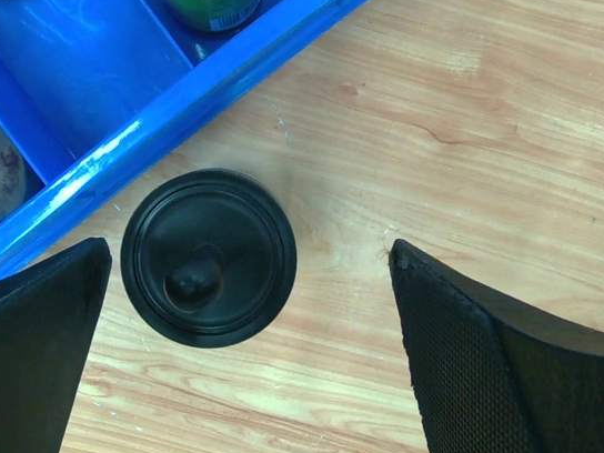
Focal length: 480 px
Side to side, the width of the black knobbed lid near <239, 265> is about 6.1 cm.
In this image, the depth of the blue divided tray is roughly 26.7 cm.
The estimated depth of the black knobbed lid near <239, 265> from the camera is 16.1 cm.
